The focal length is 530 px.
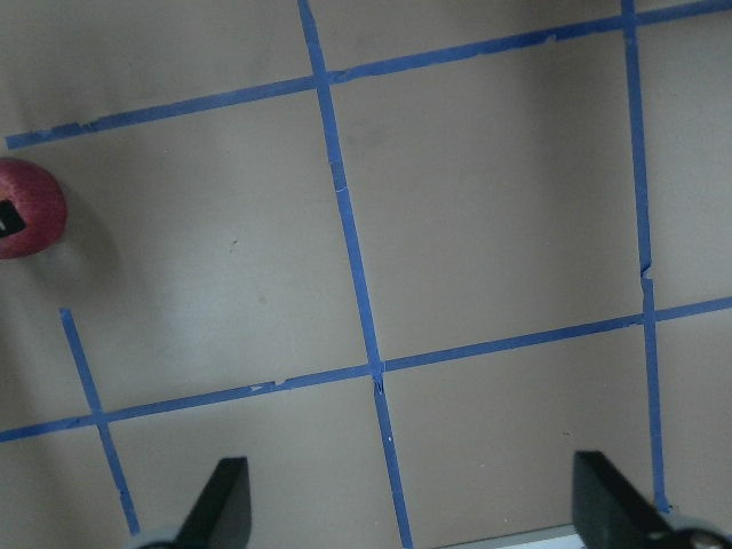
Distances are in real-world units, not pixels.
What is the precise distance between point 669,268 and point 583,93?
0.164 m

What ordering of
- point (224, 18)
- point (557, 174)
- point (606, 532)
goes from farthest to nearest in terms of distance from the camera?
point (557, 174) > point (224, 18) > point (606, 532)

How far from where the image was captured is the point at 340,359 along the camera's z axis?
1.503 feet

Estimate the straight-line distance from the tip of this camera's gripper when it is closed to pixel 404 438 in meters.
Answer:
0.330

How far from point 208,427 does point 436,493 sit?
0.215 metres

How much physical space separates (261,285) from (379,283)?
9.8cm

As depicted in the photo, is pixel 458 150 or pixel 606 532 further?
pixel 458 150

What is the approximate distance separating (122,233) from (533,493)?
428mm

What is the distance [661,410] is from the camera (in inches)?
18.73

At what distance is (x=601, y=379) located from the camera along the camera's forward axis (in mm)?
468

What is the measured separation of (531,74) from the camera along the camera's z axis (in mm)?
407

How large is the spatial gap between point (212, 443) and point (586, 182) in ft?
1.275

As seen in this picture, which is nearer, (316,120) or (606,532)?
(606,532)

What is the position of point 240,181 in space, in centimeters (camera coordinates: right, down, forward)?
(-10.1, -7.4, 42.1)

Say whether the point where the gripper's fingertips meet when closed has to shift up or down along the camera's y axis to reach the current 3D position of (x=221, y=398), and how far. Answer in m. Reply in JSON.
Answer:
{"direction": "down", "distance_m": 0.051}

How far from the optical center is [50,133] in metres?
0.410

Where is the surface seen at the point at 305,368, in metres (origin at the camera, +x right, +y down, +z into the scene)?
(-0.054, 0.081, 0.459)

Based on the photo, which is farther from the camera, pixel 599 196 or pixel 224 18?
pixel 599 196

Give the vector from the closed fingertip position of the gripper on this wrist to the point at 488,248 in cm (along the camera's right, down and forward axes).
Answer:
(8.7, -7.9, 27.8)

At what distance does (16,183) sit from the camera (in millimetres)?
376

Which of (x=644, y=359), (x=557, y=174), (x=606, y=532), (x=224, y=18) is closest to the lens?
(x=606, y=532)

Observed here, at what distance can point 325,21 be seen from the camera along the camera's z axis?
0.395m

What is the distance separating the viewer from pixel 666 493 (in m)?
0.496

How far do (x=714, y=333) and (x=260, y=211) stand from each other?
0.401m

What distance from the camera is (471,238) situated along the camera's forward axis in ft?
1.429

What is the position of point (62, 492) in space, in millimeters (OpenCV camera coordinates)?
(-279, 199, 483)

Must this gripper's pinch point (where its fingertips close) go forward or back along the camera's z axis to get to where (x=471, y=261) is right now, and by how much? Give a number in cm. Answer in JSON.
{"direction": "forward", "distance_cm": 28.0}
